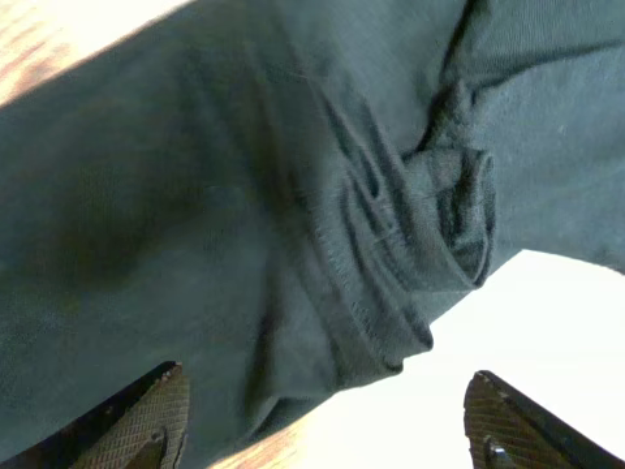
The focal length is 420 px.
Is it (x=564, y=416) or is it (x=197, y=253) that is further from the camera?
(x=564, y=416)

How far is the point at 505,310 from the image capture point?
20.3 cm

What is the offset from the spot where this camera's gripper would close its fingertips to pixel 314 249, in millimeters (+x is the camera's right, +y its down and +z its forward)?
(-2, -28, 74)

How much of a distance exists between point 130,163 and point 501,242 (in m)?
0.156

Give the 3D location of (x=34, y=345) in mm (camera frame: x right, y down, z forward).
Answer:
(-107, 43, 166)

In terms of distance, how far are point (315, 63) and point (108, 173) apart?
8.5cm

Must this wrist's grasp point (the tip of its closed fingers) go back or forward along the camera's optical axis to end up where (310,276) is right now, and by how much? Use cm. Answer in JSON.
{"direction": "forward", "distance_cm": 7.8}

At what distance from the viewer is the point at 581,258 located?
197 millimetres

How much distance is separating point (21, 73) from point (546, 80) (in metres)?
0.197

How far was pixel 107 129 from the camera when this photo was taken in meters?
0.153

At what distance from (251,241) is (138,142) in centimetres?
5.5

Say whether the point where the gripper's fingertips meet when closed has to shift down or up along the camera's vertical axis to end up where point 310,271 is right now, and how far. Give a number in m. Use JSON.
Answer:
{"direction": "up", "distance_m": 0.019}

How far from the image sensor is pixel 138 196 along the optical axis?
0.158m

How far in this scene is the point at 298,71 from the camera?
0.153 meters

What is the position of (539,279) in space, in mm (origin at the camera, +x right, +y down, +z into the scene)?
(111, 22, 201)

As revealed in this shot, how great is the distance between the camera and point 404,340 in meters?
0.187

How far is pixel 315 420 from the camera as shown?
208 mm

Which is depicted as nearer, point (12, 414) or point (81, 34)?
point (81, 34)

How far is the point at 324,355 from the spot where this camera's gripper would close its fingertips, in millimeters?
93

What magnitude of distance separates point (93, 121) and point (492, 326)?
195mm

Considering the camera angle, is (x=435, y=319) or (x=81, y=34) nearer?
(x=81, y=34)

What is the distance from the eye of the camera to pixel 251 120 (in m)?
0.156

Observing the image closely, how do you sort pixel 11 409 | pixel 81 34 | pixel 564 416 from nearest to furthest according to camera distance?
pixel 81 34
pixel 11 409
pixel 564 416

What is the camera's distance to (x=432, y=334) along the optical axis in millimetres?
202

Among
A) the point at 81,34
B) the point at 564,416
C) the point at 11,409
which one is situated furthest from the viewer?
the point at 564,416

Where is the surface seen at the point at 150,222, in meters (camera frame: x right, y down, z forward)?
(-0.060, -0.005, 0.160)

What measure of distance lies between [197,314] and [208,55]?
0.324ft
